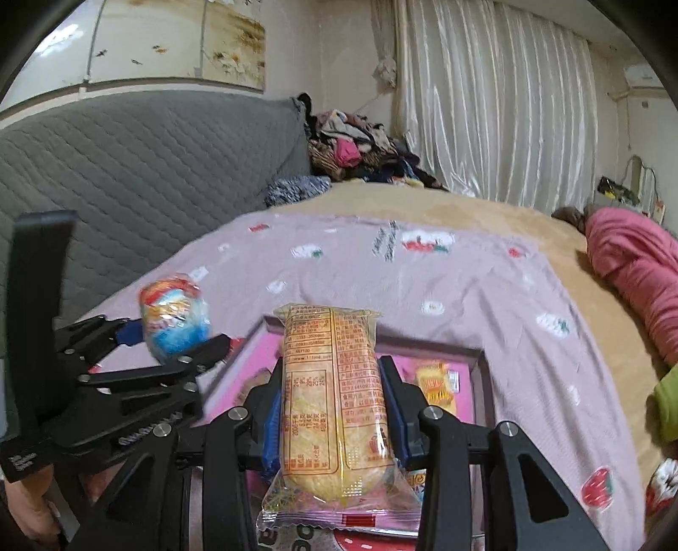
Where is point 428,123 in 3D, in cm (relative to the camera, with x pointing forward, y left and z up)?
(182.3, -80.7, 151.9)

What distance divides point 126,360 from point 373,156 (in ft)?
5.695

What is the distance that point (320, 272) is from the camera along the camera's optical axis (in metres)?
0.500

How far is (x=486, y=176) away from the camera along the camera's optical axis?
189.2 cm

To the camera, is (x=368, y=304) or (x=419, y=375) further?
(x=368, y=304)

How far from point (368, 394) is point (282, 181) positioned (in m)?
1.280

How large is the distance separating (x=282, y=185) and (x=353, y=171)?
2.045 feet

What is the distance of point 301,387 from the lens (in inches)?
3.66

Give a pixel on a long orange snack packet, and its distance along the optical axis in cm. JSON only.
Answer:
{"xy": [333, 399], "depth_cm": 8.8}

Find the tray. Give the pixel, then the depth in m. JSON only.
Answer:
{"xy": [479, 360], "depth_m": 0.288}

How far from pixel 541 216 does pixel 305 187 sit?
1.225m

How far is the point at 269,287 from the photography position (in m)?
0.466

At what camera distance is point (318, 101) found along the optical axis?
1.969 metres

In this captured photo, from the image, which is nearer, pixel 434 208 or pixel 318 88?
pixel 434 208

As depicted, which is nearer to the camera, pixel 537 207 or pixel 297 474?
pixel 297 474

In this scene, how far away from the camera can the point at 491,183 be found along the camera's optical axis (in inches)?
75.55

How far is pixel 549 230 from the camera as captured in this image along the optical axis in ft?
2.686

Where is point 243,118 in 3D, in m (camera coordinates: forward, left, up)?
(0.924, 0.424, 0.808)

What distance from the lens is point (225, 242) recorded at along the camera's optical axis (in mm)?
654
